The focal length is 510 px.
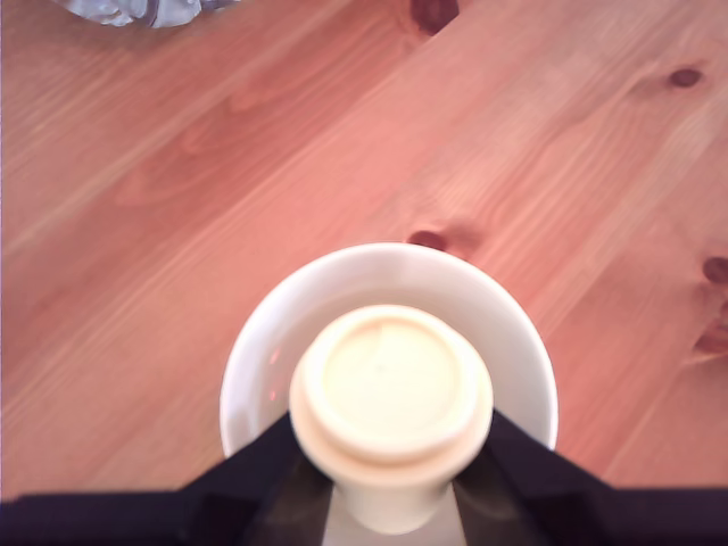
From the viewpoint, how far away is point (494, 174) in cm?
24.0

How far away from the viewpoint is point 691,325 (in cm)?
21.8

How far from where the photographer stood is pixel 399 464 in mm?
77

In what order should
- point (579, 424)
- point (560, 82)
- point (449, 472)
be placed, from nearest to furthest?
1. point (449, 472)
2. point (579, 424)
3. point (560, 82)

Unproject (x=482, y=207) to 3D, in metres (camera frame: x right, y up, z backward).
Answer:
(0.053, 0.032, -0.234)

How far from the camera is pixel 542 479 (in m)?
0.08

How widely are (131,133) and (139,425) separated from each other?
0.438 ft

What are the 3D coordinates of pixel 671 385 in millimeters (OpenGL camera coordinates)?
(123, -44, -209)

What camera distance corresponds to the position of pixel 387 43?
26.5cm

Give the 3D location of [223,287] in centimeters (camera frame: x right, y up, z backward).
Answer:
(-6.1, -0.4, -21.7)

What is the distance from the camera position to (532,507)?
0.07 metres

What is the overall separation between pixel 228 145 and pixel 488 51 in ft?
0.46

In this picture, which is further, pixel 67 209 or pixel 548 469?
pixel 67 209

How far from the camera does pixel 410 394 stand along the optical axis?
8.2 centimetres

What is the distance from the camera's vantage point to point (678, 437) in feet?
0.66

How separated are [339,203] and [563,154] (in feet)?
0.36

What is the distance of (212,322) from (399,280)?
0.10 m

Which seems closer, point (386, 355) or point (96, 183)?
point (386, 355)

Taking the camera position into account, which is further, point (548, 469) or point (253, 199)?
point (253, 199)

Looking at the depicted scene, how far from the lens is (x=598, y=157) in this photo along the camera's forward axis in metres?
0.25

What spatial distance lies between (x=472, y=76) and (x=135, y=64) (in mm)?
167

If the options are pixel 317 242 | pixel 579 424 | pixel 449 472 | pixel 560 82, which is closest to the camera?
pixel 449 472

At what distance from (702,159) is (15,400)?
31.8 centimetres
